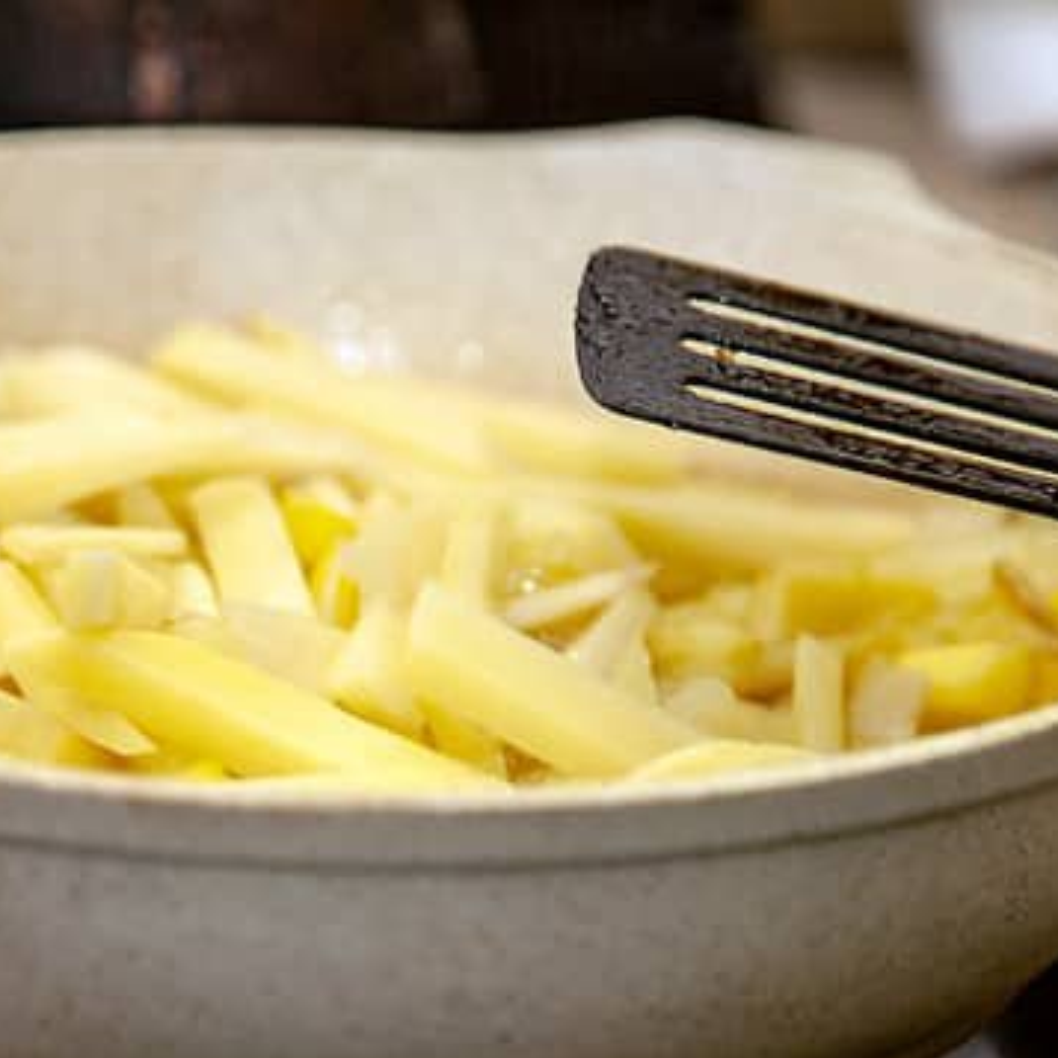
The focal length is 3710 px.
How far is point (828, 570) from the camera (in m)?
0.64
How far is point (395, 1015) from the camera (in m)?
0.50
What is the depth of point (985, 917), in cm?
52.0
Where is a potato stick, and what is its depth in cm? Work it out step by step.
Pixel: (232, 709)
Edge pixels: (19, 644), (481, 780)
Apparent span = sqrt((481 - 19)^2 + (780 - 644)^2) = 482 px
Actual span ≈ 7.0 cm
Depth = focal length * actual span / apparent span = 3710 * 7.0 / 482 = 53.9 cm
